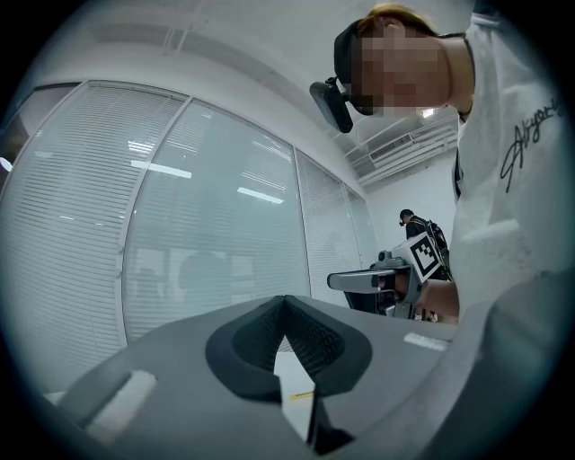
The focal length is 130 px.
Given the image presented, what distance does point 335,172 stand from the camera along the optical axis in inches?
76.99

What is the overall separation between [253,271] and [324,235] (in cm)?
78.2

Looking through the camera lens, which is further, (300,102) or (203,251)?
(300,102)

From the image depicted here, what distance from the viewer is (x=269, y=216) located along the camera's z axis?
35.27 inches

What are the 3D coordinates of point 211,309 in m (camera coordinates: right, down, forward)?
(-0.355, 0.376, 0.528)

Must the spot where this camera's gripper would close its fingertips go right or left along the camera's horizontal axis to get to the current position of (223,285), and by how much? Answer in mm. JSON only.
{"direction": "left", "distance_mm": 324}

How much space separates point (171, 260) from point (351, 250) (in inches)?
67.48

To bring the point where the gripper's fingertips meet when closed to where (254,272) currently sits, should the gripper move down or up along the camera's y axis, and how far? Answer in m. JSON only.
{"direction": "down", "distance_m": 0.190}

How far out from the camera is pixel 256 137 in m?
1.029

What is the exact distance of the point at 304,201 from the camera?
1.192 meters

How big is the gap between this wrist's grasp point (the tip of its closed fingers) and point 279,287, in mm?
758

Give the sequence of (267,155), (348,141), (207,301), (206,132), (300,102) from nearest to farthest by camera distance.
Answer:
(207,301), (206,132), (267,155), (300,102), (348,141)

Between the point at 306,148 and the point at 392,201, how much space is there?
2.249 meters

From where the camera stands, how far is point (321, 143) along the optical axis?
1.948 metres

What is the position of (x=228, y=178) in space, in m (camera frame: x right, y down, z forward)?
(-0.367, -0.315, 0.772)

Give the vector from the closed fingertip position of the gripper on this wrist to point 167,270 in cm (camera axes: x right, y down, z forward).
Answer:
(-52.7, 12.8, 34.7)

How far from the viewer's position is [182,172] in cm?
59.2

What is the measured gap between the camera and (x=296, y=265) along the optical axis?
3.056ft

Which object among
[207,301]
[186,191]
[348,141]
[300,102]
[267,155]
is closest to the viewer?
[207,301]

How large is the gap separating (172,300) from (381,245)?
3.145m

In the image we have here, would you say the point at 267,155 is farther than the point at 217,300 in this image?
Yes

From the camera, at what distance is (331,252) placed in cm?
125.9

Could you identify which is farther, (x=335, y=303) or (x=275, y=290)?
(x=335, y=303)

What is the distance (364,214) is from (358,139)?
1.514 meters

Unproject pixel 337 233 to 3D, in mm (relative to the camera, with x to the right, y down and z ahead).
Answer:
(544, 46, 1443)

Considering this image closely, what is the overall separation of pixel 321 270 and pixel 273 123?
156.0 cm

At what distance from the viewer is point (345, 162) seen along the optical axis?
99.45 inches
